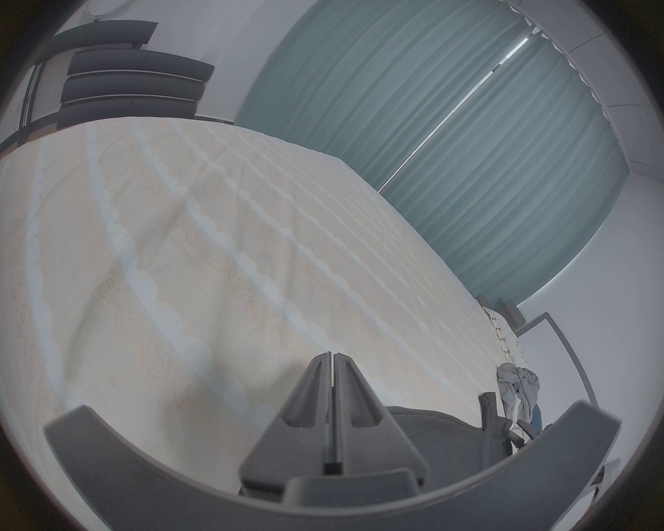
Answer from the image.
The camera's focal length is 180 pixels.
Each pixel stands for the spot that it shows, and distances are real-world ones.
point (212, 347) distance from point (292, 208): 9 in
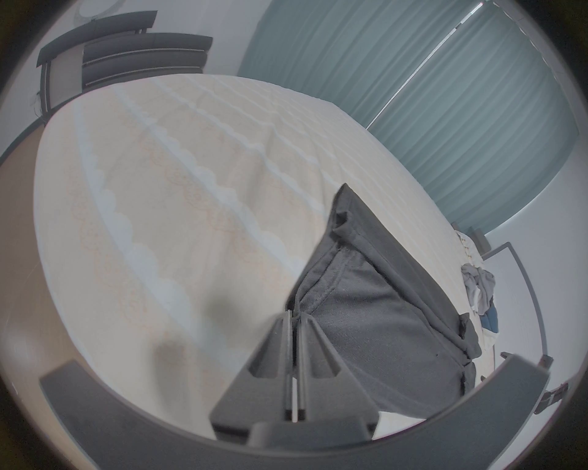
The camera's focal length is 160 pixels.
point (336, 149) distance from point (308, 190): 8 in
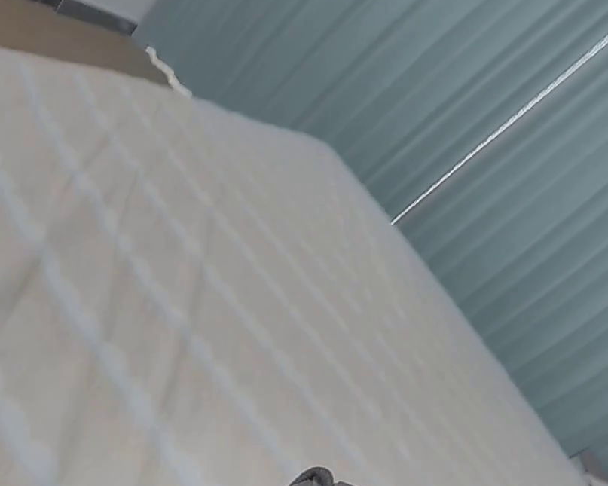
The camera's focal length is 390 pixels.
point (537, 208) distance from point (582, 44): 25 in
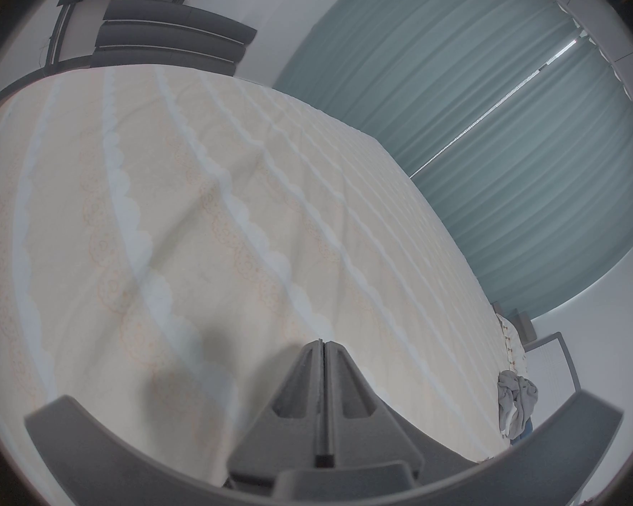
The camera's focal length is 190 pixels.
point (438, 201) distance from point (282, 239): 58 in
